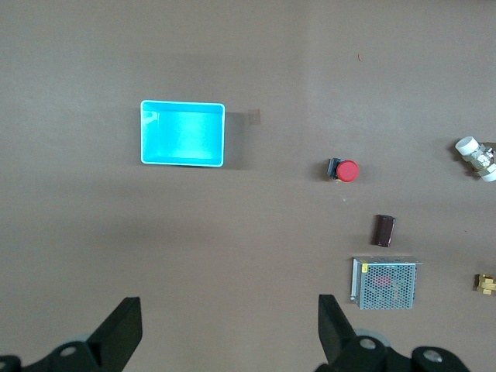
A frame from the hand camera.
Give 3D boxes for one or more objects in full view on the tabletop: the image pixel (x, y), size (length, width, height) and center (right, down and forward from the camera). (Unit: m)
- blue plastic tray: [173, 132], [0.141, 0.112, 0.057], [-0.116, -0.095, 0.559] m
- black cylindrical capacitor: [385, 224], [0.061, 0.027, 0.027], [0.273, 0.089, 0.602] m
- metal power supply: [377, 282], [0.123, 0.107, 0.036], [0.276, 0.196, 0.612] m

